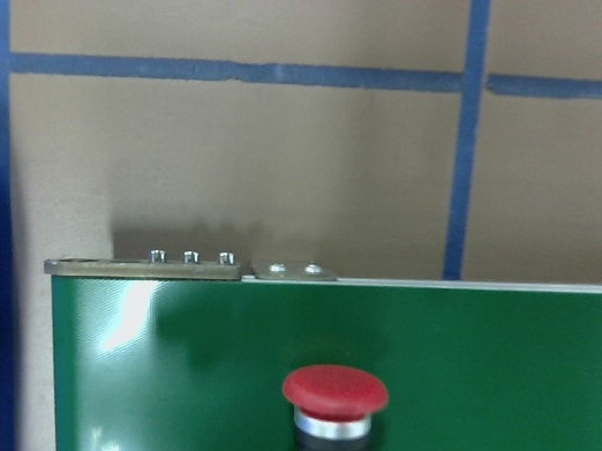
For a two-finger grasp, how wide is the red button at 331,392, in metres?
Probably around 0.023 metres.
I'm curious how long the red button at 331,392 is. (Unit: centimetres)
Approximately 4.5 centimetres.
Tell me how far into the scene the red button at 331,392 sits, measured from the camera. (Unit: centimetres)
Looks like 22.5 centimetres.
